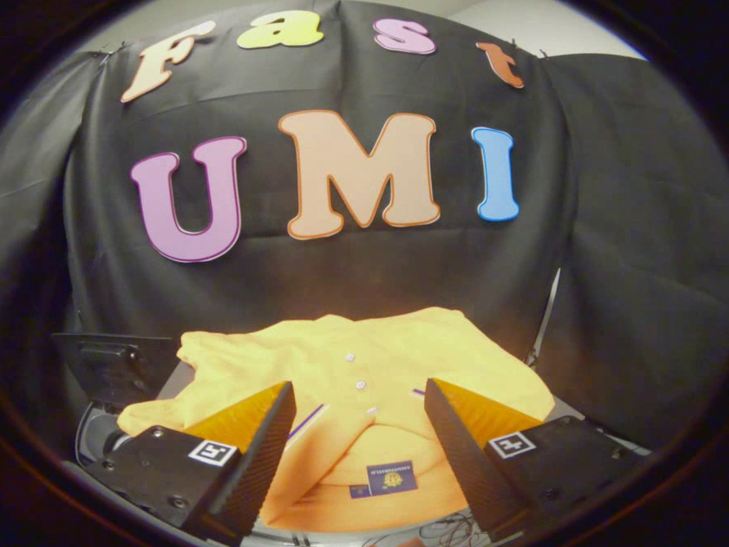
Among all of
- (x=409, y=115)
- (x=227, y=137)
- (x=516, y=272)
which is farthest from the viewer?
(x=516, y=272)

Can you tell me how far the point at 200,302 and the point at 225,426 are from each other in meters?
0.55

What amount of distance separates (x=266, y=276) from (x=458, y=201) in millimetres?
483

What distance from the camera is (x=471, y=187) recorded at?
0.59 metres

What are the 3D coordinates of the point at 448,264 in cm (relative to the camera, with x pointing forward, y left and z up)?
(63.7, -20.6, 2.6)

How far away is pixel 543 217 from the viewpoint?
682mm

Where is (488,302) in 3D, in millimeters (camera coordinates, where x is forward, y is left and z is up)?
(709, -355, -94)

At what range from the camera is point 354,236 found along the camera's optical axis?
554mm

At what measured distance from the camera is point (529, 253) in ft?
2.30

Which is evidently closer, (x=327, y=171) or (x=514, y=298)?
(x=327, y=171)

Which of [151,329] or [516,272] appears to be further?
[516,272]

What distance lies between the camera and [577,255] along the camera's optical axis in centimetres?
76.7

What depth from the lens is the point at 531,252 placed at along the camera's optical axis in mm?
703

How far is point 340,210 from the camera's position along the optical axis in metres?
0.53

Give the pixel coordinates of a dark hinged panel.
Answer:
[111,363]

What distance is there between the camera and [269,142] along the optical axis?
450 millimetres

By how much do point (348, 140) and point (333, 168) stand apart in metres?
0.08

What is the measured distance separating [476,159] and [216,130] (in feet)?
2.00

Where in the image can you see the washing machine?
[103,437]

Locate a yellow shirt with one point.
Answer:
(356, 379)
